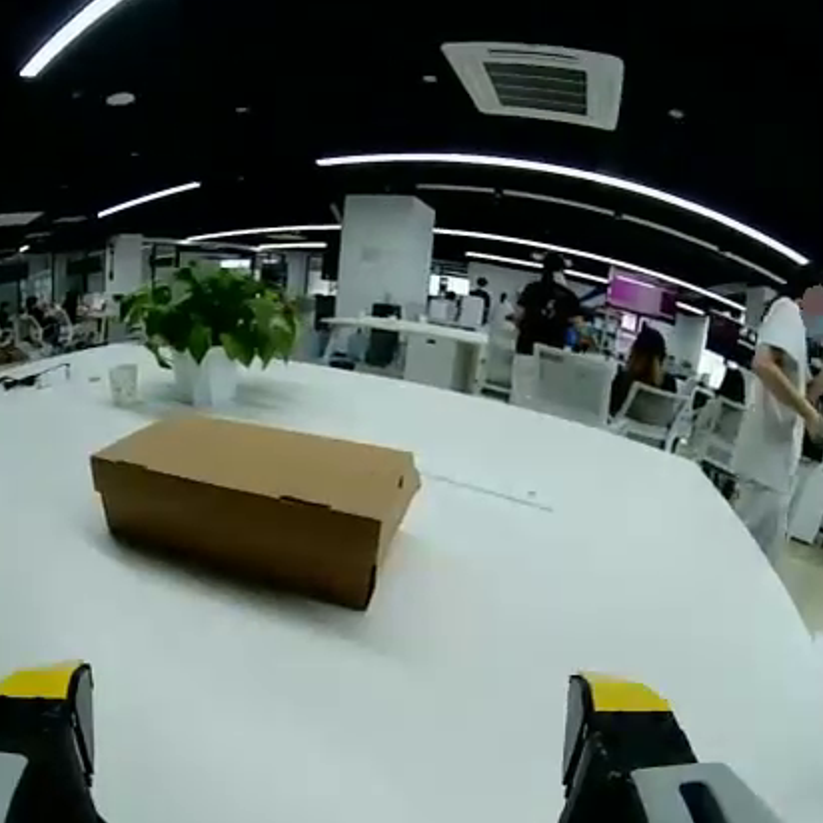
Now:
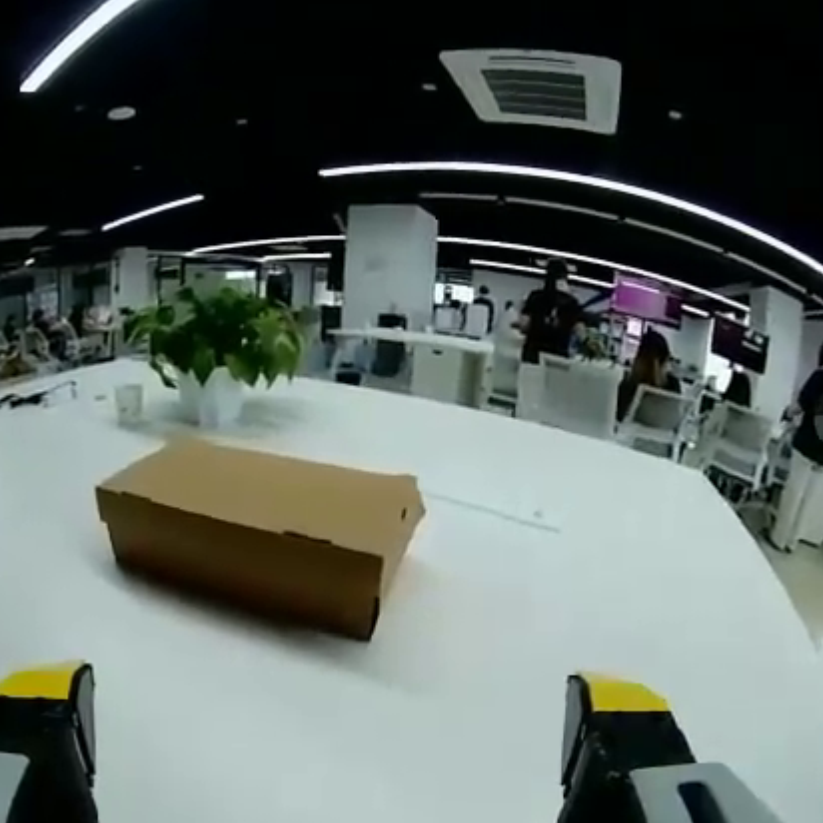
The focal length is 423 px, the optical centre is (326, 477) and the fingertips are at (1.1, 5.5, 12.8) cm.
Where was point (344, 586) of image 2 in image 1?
[341, 553]
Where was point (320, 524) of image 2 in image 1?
[318, 490]
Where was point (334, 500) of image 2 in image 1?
[331, 469]
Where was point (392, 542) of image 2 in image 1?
[390, 508]
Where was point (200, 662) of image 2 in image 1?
[195, 632]
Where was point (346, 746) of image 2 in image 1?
[343, 715]
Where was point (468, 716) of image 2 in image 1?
[465, 688]
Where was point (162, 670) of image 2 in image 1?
[157, 641]
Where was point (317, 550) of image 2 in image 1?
[315, 514]
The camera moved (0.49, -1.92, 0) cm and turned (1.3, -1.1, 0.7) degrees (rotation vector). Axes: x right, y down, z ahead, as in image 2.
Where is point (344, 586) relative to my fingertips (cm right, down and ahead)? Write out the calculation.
Match in image 1: (341, 553)
Lens distortion: too large to triangulate
Depth by eye: about 32.5 cm
Right of the camera: about 1.4 cm
Down from the camera: about 8.6 cm
From the fingertips = (right, down, depth) - fingertips = (1.4, 8.6, 32.5) - (1.1, 5.5, 12.8) = (0.3, 3.1, 19.7) cm
If I closed now, would that point be between the fingertips? no
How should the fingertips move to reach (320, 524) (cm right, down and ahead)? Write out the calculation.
Match in image 1: (318, 490)
Lens distortion: small
Without the rotation = (318, 490) rotated by (-1.3, 1.1, -0.7) degrees = (326, 500)
Disparity in y = 500 - 524 = -24 px
Pixels from centre = 500 - 477 = 23 px
Depth = (focal length * move down - pixels from centre * move ahead) / disparity = (423 * (-1.92) - 23 * 0) / (-24) = (-812.16 - 0) / (-24) = -812.16 / (-24) = 33.8 cm
Right of the camera = (x - centre x) * depth / focal length = (320 - 326) * 33.8 / 423 = -0.5 cm
Down from the camera = (y - centre y) * depth / focal length = (524 - 477) * 33.8 / 423 = 3.8 cm
From the fingertips = (right, down, depth) - fingertips = (-0.5, 3.8, 33.8) - (1.1, 5.5, 12.8) = (-1.6, -1.7, 21.0) cm
If I closed now, would that point be between the fingertips? no
